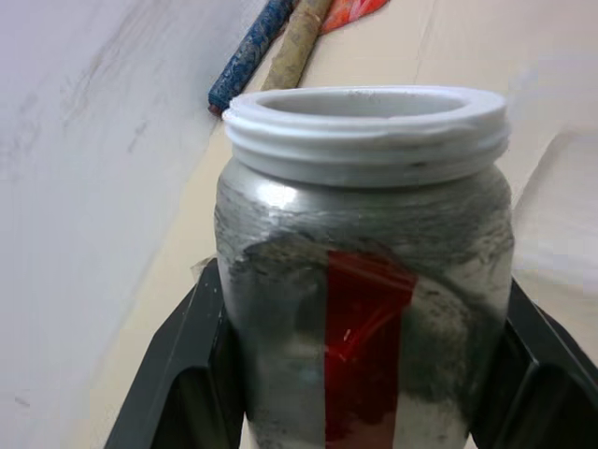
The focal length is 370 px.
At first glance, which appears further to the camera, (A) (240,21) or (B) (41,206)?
(A) (240,21)

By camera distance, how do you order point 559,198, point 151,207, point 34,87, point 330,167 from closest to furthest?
point 330,167 → point 559,198 → point 34,87 → point 151,207

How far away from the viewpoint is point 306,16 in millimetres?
606

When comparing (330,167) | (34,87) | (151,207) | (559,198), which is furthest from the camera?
(151,207)

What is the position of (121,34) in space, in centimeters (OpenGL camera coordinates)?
(-27.3, 28.7, -54.7)

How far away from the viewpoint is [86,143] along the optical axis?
21.21 inches

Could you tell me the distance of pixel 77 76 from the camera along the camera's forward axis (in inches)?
20.46

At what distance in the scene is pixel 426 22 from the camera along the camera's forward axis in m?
0.439

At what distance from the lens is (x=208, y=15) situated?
0.625 metres

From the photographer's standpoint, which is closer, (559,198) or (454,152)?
(454,152)

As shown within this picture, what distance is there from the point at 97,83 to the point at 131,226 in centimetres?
22.2

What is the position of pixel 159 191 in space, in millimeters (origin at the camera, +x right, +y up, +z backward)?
(-239, 55, -615)

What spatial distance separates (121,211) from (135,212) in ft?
0.065

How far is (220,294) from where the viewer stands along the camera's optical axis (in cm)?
7.0

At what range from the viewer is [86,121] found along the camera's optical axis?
21.06 inches

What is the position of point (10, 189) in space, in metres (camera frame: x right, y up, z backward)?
(-0.401, 0.047, -0.496)

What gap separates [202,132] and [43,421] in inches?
19.72

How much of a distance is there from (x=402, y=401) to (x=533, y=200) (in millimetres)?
206

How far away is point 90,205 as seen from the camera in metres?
0.558

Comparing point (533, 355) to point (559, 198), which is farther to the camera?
point (559, 198)

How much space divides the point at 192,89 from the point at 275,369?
648 millimetres

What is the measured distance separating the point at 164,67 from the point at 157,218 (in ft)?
0.816

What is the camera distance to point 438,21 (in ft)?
1.387
